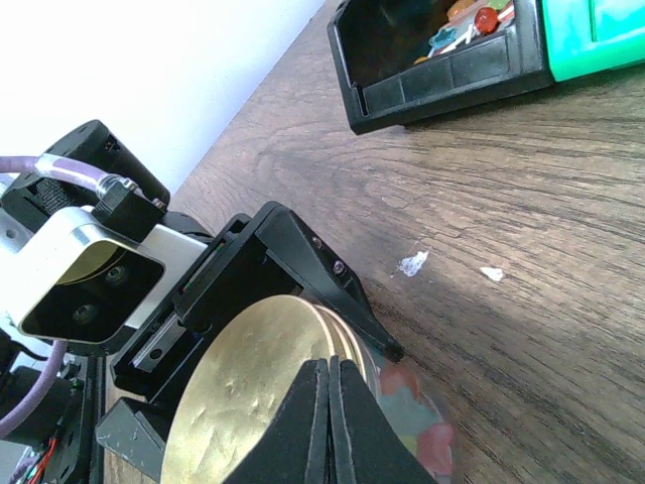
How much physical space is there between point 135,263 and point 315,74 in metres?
0.364

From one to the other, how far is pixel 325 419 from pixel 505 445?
3.50 inches

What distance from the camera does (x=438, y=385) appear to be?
6.03 inches

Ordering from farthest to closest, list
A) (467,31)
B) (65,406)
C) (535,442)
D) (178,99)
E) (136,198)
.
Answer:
(178,99) → (65,406) → (467,31) → (136,198) → (535,442)

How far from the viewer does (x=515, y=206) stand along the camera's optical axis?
173 mm

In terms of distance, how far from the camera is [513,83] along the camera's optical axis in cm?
17.5

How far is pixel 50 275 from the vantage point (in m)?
0.132

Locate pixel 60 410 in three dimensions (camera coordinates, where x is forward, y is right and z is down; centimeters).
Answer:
(37.4, -25.0, 16.3)

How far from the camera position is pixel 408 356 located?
0.169 metres

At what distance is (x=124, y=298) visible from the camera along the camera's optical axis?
0.530 feet

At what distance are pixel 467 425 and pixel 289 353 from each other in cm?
6.9

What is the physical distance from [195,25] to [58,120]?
9.72 inches

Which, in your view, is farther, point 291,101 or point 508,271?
point 291,101

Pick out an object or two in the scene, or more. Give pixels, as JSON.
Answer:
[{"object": "jar", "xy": [407, 408]}]

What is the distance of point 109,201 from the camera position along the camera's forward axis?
15.4 centimetres

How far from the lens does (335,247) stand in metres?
0.248

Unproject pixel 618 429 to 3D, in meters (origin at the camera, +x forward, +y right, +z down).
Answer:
(0.110, 0.084, 0.053)

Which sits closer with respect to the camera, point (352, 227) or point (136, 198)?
point (136, 198)
